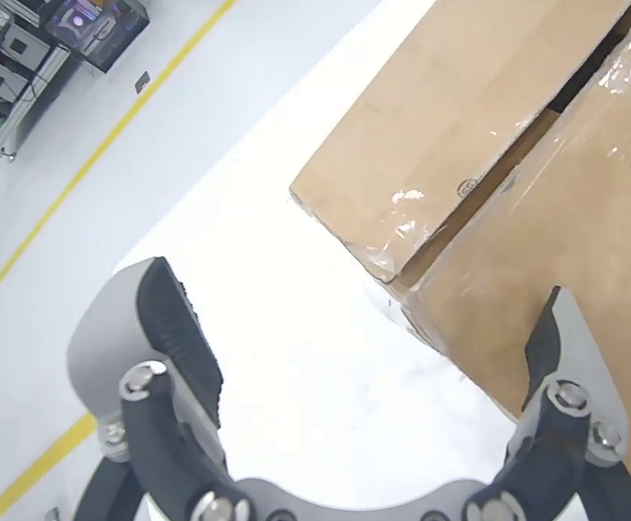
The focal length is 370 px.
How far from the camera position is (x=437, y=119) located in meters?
0.192

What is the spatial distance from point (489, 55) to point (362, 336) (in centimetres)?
26.4

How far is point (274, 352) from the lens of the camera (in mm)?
418

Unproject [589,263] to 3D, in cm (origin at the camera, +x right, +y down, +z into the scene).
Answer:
(10.0, 0.1, 12.2)

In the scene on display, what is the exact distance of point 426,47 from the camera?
0.662 feet

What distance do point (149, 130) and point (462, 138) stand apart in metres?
2.134

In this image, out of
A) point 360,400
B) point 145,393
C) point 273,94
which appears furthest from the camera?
point 273,94

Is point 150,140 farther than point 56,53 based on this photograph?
No

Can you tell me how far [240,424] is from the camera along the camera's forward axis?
416 mm

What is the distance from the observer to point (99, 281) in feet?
6.080

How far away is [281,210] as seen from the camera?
0.471 m

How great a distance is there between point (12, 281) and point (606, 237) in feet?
9.962

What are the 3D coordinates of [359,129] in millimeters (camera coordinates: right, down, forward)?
(27, -81, 226)

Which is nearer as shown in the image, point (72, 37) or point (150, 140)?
point (150, 140)

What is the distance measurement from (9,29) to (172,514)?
11.855 feet

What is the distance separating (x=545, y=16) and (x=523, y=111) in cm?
4.7

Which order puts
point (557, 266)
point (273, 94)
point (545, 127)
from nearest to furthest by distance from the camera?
point (557, 266)
point (545, 127)
point (273, 94)

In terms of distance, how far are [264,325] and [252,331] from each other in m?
0.019

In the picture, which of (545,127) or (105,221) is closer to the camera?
(545,127)

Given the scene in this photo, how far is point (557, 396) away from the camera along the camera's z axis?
0.255ft

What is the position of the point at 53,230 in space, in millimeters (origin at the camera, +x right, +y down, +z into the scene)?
(-1543, -177, 2287)

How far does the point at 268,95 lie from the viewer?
1.564 m

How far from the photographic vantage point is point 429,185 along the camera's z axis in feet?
0.605
